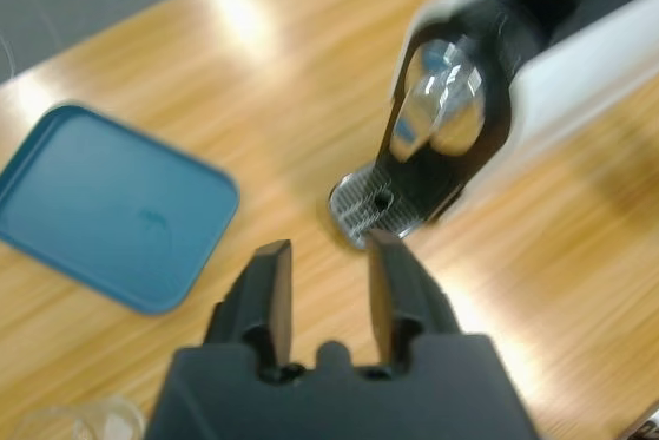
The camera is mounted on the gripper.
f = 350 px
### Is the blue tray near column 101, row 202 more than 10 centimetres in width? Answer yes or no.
yes

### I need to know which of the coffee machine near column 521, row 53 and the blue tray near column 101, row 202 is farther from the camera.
the blue tray

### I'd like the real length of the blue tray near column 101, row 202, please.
23.7 centimetres

